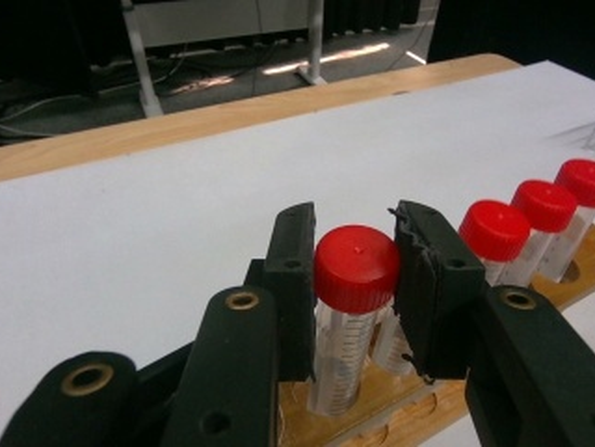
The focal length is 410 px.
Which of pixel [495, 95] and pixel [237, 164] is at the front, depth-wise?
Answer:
Pixel [237, 164]
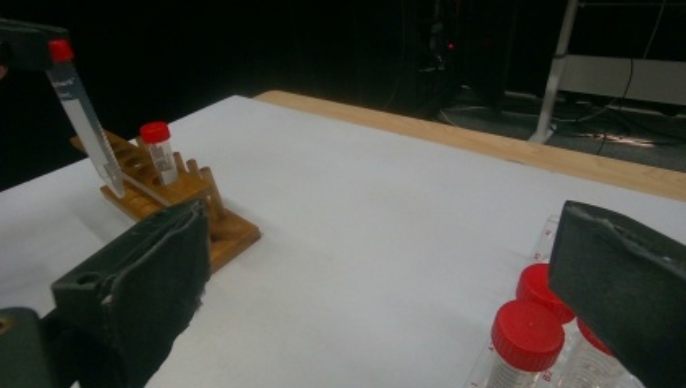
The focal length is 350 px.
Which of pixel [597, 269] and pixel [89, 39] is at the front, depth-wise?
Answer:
Pixel [597, 269]
